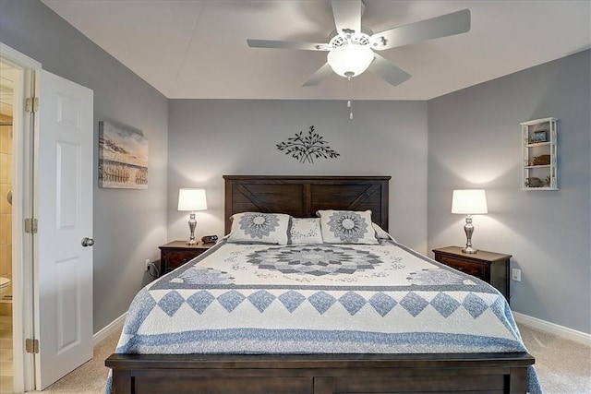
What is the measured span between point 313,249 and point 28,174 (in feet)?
7.16

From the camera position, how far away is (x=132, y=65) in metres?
3.19

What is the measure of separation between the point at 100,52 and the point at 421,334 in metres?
3.29

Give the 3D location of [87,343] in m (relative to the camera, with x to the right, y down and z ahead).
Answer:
(-1.61, 1.14, 2.44)

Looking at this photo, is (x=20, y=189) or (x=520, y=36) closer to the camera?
(x=20, y=189)

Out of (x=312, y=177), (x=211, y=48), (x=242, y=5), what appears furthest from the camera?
(x=312, y=177)

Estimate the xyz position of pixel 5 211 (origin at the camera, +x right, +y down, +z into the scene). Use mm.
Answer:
(-3206, 163, 3469)

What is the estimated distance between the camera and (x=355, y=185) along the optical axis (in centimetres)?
404

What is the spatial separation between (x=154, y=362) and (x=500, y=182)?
3.58m

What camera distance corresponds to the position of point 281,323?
1653mm

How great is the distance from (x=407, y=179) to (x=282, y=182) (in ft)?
5.46

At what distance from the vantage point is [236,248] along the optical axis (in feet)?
9.61

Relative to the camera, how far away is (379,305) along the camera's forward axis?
1.69 m

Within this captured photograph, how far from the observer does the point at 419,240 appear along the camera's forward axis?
13.7 ft

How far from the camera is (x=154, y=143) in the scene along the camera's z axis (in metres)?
3.79

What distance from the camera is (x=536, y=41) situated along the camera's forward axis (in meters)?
2.77

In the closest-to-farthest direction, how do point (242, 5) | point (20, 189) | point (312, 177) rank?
point (20, 189) < point (242, 5) < point (312, 177)

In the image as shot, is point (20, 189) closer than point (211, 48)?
Yes

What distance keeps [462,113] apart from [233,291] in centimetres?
343

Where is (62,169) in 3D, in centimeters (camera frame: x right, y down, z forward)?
(-163, -19, 220)

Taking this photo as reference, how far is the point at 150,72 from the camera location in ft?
11.1

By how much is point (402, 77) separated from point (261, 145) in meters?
2.09

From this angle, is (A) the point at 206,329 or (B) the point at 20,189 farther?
(B) the point at 20,189
